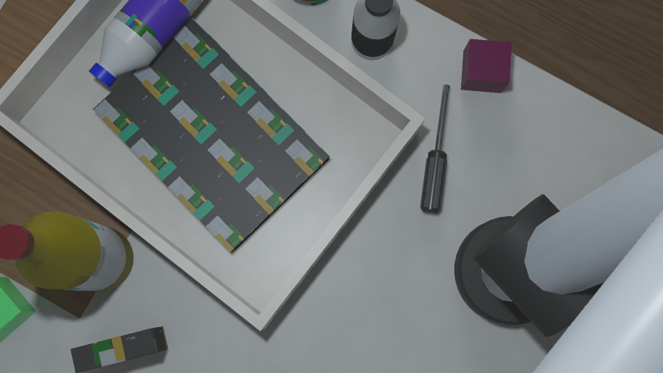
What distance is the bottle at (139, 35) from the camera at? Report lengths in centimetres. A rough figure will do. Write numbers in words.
ninety-eight centimetres

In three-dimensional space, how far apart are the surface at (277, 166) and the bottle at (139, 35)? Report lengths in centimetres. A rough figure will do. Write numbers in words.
twenty-two centimetres

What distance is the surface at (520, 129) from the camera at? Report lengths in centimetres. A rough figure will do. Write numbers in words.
one hundred five centimetres

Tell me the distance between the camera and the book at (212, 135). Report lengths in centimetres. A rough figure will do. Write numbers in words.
one hundred two centimetres

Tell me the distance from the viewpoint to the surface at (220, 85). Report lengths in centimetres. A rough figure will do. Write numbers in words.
one hundred two centimetres

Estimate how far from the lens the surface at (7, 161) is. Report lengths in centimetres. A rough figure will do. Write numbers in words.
one hundred four centimetres

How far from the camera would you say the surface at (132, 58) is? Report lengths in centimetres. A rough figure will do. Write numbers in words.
ninety-eight centimetres

